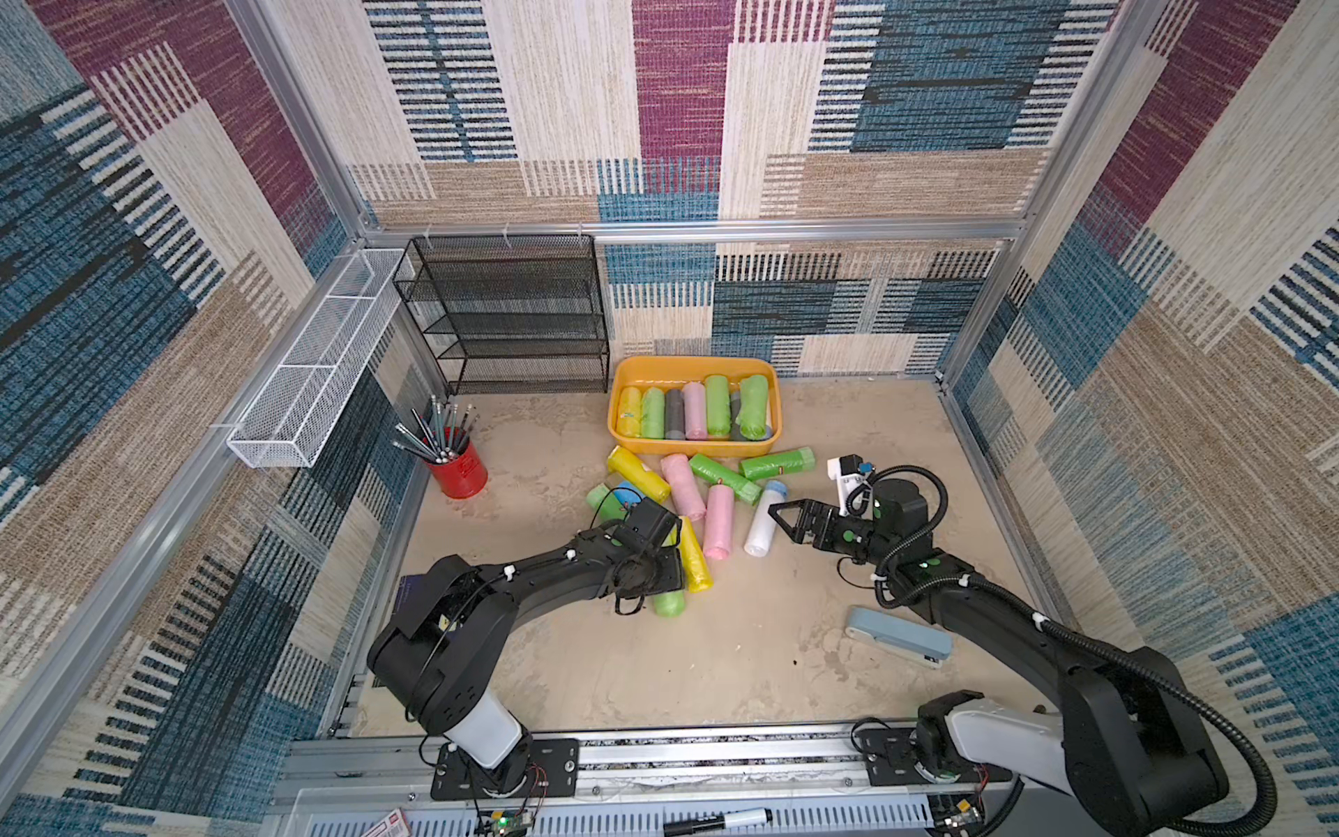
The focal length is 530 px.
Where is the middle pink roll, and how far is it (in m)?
(720, 499), 0.994 m
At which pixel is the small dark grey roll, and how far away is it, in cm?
(674, 400), 114.4 cm
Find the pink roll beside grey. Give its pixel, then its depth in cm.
(694, 391), 115.4 cm
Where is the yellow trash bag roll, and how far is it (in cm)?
(630, 406), 113.0 cm
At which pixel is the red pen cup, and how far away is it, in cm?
(462, 478), 107.7 cm
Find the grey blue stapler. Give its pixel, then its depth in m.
(928, 646), 0.796 m
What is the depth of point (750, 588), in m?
0.92
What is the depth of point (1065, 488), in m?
0.91
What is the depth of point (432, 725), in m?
0.44
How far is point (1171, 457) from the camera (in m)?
0.71
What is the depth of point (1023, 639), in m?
0.51
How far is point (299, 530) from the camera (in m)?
0.80
